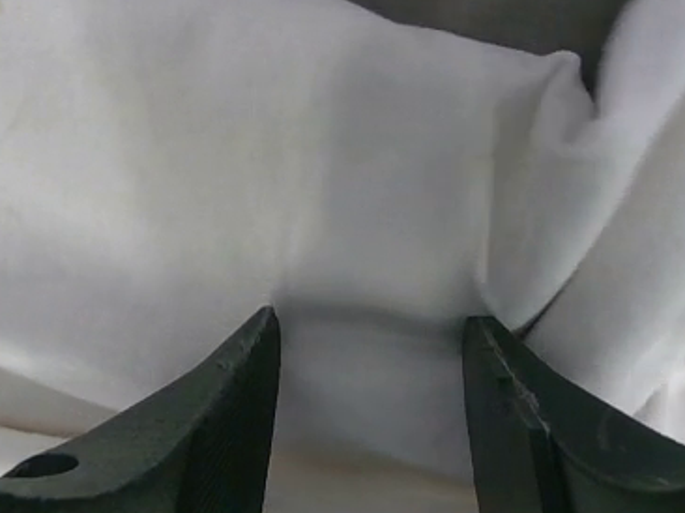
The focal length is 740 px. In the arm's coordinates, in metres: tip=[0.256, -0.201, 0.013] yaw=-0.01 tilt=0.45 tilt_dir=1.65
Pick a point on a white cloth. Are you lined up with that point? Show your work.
White cloth: pixel (81, 145)
Going straight down, the gripper lands at: (376, 331)
Gap right in the image: about -0.052 m
Gap up in the image: about 0.039 m
Image right, in the arm's axes = (cos(yaw), sin(yaw)) = (cos(-0.01), sin(-0.01)) = (1.000, -0.010)
Image up, in the arm's axes = (-sin(yaw), cos(yaw)) = (0.010, 1.000)
Move = gap right * image right + gap up * image up = -0.052 * (1.000, -0.010) + 0.039 * (0.010, 1.000) = (-0.052, 0.040) m
Target = tip + move = (0.256, -0.201) + (-0.052, 0.040) = (0.204, -0.161) m
Distance to move = sqrt((-0.052)^2 + 0.040^2) = 0.066 m
Lined up (within 0.02 m)? 0.066 >= 0.02, so no
